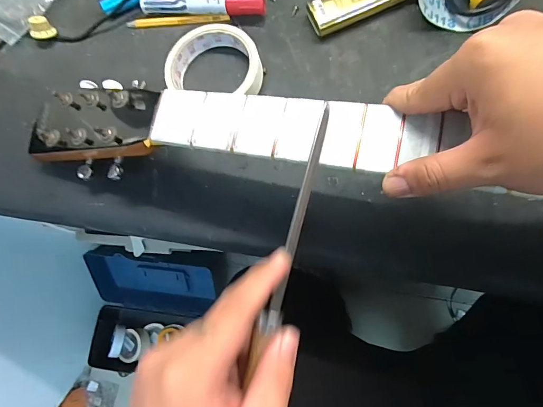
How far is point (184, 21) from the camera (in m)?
0.35
